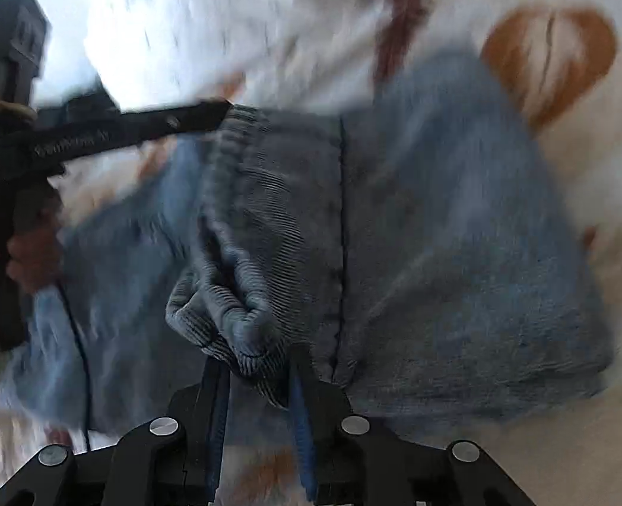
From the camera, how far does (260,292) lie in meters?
0.114

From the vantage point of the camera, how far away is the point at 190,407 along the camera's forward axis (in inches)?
3.08

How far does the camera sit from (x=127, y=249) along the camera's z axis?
249 mm

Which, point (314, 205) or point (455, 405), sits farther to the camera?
point (314, 205)

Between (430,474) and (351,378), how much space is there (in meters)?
0.047

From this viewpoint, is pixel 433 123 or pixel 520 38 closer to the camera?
pixel 433 123

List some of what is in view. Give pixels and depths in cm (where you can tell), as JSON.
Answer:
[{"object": "grey-blue corduroy pants", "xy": [431, 234], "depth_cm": 11.6}, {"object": "waistband", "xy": [241, 318]}]

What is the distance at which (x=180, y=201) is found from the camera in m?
0.251

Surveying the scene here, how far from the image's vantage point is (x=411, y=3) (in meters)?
0.278

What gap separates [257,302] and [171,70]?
0.376 meters

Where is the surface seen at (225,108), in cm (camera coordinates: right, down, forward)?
(-4.7, -8.4, 19.6)

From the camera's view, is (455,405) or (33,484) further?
(455,405)

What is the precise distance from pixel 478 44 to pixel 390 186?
0.171m

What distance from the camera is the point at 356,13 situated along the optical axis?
0.322 m

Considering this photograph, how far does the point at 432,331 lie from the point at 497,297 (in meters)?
0.022

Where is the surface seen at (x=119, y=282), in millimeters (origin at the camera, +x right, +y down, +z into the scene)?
(-134, 21, 232)

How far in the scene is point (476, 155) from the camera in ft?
0.383

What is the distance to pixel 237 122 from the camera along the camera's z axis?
0.629ft
